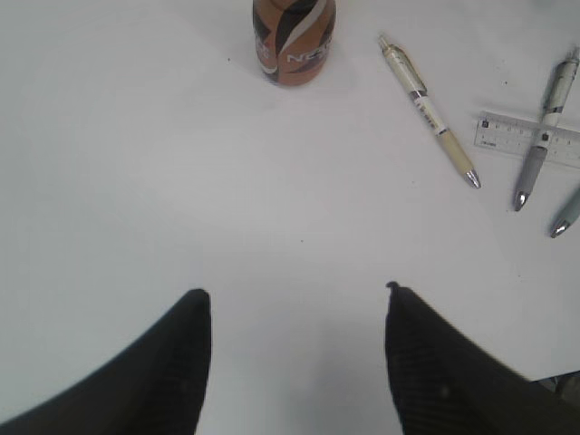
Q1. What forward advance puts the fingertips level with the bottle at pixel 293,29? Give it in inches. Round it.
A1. roughly 8 inches

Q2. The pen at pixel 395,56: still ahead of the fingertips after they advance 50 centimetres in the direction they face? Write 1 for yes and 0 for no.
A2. 0

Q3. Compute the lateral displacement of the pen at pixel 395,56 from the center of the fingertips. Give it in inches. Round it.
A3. right 3 inches

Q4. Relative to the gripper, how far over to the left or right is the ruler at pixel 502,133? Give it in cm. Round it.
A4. right 17 centimetres

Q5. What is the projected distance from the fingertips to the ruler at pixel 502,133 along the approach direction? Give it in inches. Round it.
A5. roughly 11 inches

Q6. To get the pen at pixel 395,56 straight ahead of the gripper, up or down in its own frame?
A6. up

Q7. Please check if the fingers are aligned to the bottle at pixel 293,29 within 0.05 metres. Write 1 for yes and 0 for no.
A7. 0

